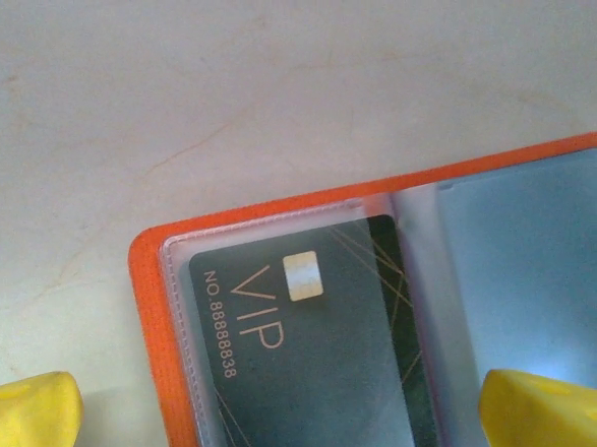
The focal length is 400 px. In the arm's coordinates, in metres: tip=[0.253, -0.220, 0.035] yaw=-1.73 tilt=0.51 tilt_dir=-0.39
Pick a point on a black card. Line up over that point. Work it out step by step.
Black card: pixel (306, 317)
Going straight down, the gripper lands at: (276, 387)
Gap right in the image ≈ 0.007 m
Gap up in the image ≈ 0.016 m
Image right, in the arm's axes = (cos(yaw), sin(yaw)) = (cos(-1.73), sin(-1.73)) = (-0.159, -0.987)
Image up, in the arm's axes = (-sin(yaw), cos(yaw)) = (0.987, -0.159)
Move = gap right · image right + gap up · image up = 0.007 · (-0.159, -0.987) + 0.016 · (0.987, -0.159) = (0.015, -0.009) m
Goal = tip + move = (0.253, -0.220) + (0.015, -0.009) = (0.268, -0.229) m
Distance to move = √(0.015² + (-0.009)²) = 0.017 m
Lined up before moving (within 0.02 m)? 0.017 < 0.02, so yes
